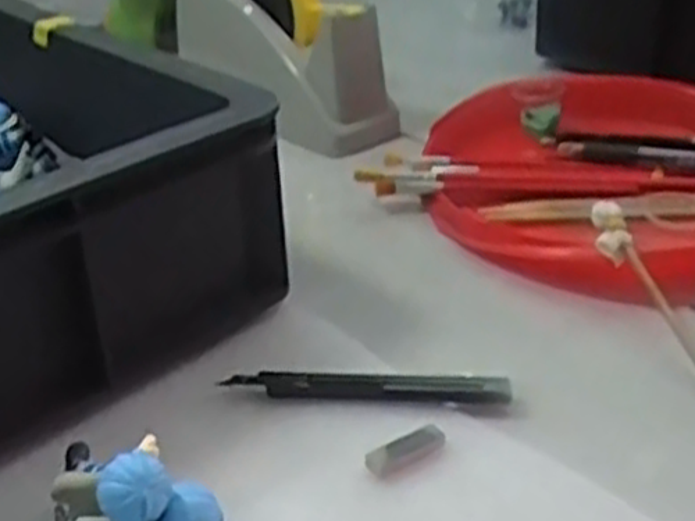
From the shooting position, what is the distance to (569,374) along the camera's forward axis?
0.50m

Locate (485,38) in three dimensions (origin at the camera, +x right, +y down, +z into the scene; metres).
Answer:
(0.144, -0.231, 1.051)

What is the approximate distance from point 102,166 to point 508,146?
1.117 ft

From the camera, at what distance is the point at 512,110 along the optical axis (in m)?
0.74

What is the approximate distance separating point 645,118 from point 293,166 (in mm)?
284

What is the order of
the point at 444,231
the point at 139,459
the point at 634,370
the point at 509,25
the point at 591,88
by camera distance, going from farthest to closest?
the point at 509,25, the point at 591,88, the point at 444,231, the point at 634,370, the point at 139,459

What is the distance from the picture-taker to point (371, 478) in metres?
0.44

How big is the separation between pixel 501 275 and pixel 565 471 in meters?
0.18

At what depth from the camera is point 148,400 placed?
1.622ft

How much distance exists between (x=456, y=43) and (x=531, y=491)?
29.69 inches

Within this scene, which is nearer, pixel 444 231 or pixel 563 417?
pixel 563 417

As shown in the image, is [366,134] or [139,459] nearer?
[139,459]

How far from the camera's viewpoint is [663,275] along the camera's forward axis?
607mm

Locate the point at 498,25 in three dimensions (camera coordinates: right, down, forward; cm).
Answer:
(15.2, -23.7, 101.9)

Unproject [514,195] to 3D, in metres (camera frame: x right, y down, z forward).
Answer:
(0.111, -0.043, 0.672)

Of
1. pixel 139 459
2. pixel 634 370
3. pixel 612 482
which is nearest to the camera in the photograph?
pixel 139 459

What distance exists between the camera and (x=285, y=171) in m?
0.83

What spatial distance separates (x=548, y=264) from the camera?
0.58 m

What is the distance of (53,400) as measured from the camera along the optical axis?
0.48m

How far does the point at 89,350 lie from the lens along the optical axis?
18.97 inches

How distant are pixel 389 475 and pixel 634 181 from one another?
31.4cm

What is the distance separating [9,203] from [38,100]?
271mm

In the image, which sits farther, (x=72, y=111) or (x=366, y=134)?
(x=366, y=134)
